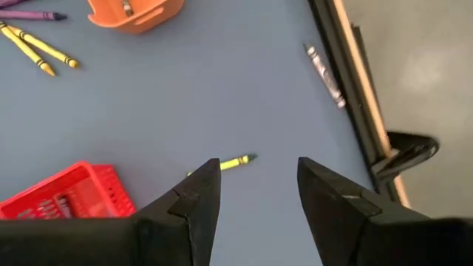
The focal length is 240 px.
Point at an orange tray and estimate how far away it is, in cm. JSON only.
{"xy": [155, 11], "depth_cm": 24.1}
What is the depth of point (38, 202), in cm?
28.4
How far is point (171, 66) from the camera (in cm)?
29.2
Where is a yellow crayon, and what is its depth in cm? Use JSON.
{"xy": [25, 36], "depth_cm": 28.6}
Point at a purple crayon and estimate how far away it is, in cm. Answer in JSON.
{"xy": [20, 15], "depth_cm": 28.4}
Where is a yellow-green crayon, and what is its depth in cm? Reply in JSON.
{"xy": [242, 159], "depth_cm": 29.5}
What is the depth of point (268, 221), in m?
0.303
